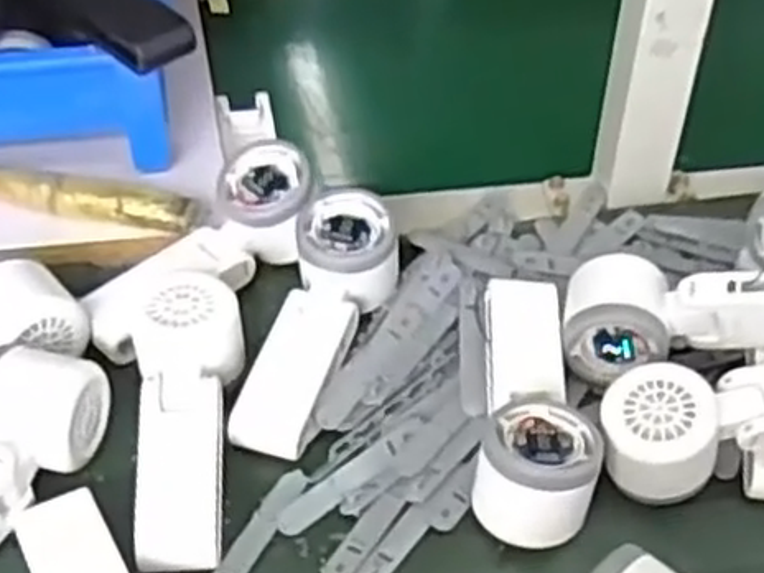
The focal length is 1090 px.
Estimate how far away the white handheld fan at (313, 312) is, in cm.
61.5
